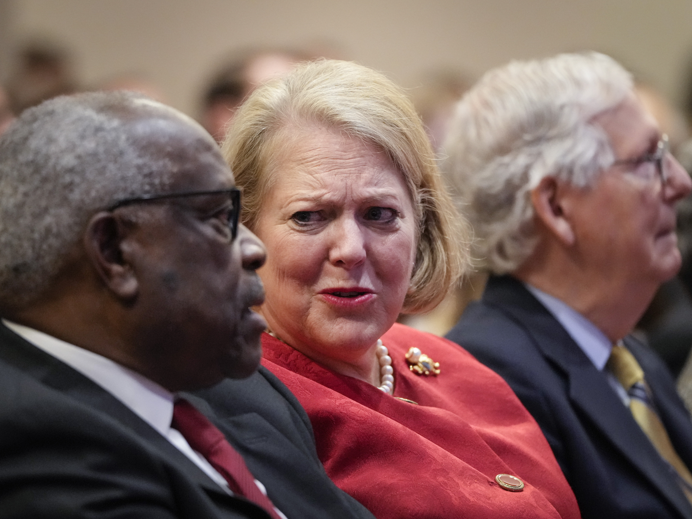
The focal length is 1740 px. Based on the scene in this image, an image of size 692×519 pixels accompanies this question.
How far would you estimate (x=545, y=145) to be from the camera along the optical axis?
4.95 meters

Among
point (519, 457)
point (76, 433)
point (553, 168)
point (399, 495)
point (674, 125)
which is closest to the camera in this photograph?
point (76, 433)

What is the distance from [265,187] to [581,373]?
1.46 meters

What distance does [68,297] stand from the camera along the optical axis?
2236mm

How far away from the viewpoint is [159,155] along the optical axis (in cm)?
228

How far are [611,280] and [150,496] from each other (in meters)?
3.03

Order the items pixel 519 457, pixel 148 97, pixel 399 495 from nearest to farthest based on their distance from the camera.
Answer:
1. pixel 148 97
2. pixel 399 495
3. pixel 519 457

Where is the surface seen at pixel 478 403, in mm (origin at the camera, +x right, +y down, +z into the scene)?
(304, 331, 3997)

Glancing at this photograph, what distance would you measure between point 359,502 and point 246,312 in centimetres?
60

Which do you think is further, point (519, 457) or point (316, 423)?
point (519, 457)

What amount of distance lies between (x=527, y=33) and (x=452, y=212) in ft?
35.4

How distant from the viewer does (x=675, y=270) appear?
4.98 metres

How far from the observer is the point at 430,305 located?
3.94 m

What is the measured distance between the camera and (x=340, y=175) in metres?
3.33

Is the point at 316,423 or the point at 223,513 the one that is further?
the point at 316,423

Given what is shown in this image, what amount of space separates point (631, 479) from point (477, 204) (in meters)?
1.18

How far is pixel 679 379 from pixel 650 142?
1.08 meters

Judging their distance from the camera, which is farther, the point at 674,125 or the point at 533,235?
the point at 674,125

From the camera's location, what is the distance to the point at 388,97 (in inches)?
138

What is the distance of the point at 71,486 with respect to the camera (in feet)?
6.56

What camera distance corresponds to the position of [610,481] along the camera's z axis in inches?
168

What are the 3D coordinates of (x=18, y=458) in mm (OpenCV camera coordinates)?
(-380, 232, 2029)

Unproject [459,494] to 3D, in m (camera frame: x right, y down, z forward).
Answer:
(0.20, 0.42, 3.09)
